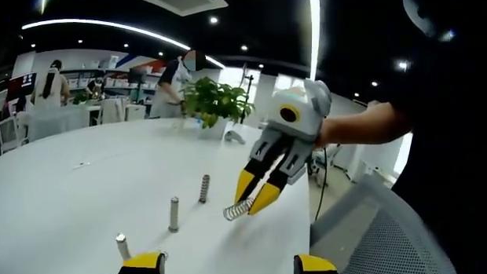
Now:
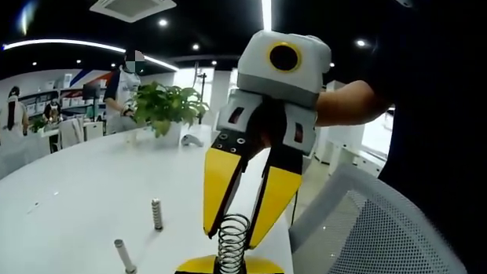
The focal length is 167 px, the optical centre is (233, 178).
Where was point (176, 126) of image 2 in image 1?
[222, 120]
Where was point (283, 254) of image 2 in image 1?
[303, 242]
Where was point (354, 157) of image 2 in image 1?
[384, 180]
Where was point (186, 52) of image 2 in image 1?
[235, 52]
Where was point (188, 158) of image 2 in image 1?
[229, 152]
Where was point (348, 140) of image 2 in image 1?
[380, 163]
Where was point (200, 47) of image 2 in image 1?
[249, 49]
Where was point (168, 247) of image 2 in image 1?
[209, 217]
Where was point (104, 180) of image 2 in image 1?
[152, 156]
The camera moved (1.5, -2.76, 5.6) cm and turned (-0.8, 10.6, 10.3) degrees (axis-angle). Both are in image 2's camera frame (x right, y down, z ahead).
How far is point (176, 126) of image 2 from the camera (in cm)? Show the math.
Same point in image 1: (222, 120)
Lens distortion: too large to triangulate
Estimated depth ≈ 74.4 cm
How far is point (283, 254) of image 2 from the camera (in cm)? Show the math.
Same point in image 1: (303, 242)
Lens distortion: too large to triangulate
Estimated depth ≈ 23.8 cm
